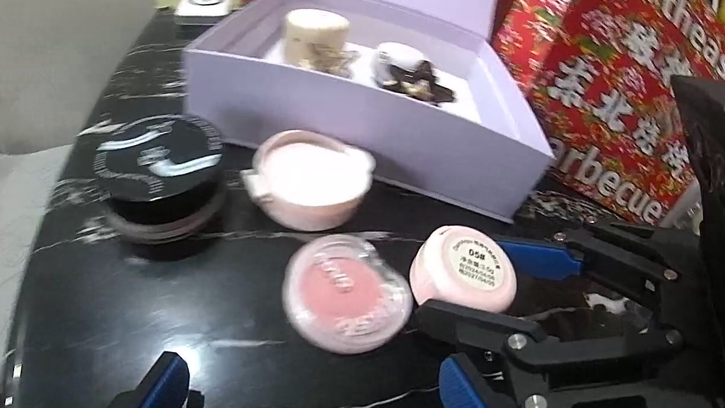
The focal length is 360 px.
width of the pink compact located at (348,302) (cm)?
5.5
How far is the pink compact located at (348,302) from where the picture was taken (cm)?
15.2
